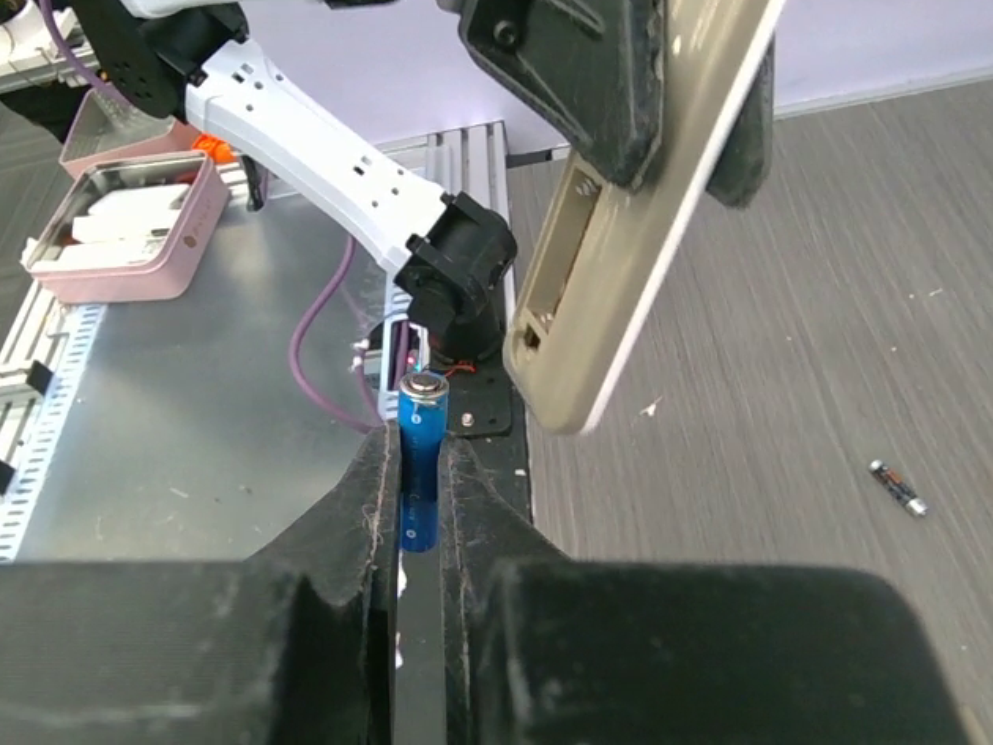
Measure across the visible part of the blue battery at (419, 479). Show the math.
Real size ~ 3.6 cm
Edge pixels: (416, 552), (424, 372)
Apparent size = sqrt((424 - 416)**2 + (552 - 372)**2) = 180 px
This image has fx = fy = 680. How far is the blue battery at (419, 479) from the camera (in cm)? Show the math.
Depth = focal length * real size / apparent size = 680 * 3.6 / 180 = 13.6 cm
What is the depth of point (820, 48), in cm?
68.9
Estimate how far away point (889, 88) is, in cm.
67.7
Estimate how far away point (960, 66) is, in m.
0.672
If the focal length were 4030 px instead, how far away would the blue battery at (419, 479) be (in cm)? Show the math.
Depth = focal length * real size / apparent size = 4030 * 3.6 / 180 = 80.6 cm
